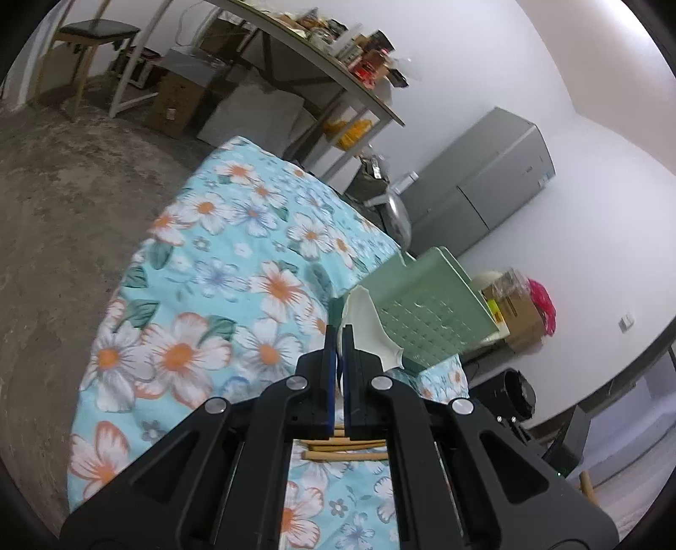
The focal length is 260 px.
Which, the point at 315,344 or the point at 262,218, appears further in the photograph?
the point at 262,218

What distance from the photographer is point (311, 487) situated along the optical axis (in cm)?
14.5

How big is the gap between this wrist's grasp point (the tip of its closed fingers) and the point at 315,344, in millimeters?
105

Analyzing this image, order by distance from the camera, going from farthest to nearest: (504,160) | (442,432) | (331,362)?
1. (504,160)
2. (331,362)
3. (442,432)

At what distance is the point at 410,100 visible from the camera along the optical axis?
184.3 cm

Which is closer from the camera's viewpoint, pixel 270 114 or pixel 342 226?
pixel 342 226

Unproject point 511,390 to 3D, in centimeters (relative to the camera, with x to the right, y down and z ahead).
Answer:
(107.6, 75.3, 123.4)

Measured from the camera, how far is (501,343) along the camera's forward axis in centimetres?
155.7

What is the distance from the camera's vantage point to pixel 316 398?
73 millimetres

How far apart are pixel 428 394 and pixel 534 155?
217.4 centimetres

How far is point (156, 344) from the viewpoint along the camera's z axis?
5.34 inches

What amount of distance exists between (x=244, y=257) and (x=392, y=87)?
2.23 metres

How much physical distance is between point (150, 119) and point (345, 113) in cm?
155.1

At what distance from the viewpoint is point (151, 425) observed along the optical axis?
103mm

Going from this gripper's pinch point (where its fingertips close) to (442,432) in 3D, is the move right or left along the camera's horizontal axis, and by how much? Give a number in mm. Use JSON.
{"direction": "right", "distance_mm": 31}

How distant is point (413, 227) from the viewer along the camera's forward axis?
80.49 inches

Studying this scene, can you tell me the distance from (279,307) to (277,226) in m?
0.12

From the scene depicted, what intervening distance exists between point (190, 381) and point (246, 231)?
168 mm

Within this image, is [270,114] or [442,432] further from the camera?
[270,114]

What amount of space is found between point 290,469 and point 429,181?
231.4 cm

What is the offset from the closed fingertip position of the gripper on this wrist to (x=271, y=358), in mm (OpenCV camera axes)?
(-51, 32, 54)

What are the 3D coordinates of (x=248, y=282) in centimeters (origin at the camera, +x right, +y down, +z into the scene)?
(-8.1, 1.1, 22.4)

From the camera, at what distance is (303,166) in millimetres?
1656

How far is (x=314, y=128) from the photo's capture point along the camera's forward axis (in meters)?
1.52

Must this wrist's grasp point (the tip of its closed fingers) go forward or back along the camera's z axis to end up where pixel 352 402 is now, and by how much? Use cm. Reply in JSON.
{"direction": "back", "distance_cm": 5.8}

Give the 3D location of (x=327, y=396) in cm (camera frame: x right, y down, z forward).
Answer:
(-0.4, 3.9, 7.5)

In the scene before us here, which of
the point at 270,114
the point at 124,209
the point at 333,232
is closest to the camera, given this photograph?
the point at 333,232
